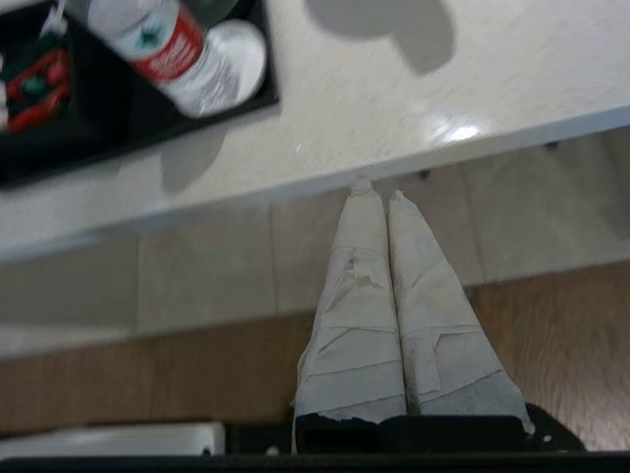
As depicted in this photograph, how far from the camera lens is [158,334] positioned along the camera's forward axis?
4.601ft

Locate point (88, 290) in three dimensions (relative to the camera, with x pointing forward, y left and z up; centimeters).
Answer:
(128.5, 65.6, -15.8)

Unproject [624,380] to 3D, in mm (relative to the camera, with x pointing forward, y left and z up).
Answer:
(944, -739, -343)

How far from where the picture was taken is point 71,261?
1.25 m

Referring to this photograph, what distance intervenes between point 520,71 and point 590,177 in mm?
911

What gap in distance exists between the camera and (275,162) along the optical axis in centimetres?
36.8

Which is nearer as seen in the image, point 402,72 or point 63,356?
point 402,72

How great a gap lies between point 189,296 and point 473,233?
898 millimetres

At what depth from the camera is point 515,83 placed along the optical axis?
302mm

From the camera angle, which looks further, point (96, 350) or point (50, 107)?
point (96, 350)

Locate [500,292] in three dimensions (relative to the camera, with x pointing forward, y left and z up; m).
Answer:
(1.069, -0.485, -0.146)

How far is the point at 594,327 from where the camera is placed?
0.98 metres

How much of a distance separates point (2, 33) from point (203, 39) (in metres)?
0.23

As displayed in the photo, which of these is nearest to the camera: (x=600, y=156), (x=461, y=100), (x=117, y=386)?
(x=461, y=100)

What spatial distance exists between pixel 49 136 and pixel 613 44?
479 mm

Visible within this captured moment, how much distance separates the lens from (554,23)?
301 millimetres

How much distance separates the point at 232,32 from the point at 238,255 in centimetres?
99.1

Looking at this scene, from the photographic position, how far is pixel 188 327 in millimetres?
1372

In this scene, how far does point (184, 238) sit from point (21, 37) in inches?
41.03

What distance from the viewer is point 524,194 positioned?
1.09 metres

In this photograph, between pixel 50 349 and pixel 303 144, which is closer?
pixel 303 144

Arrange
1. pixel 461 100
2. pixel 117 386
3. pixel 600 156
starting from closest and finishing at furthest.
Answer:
pixel 461 100
pixel 600 156
pixel 117 386

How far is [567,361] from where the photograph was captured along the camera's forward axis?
99.1cm
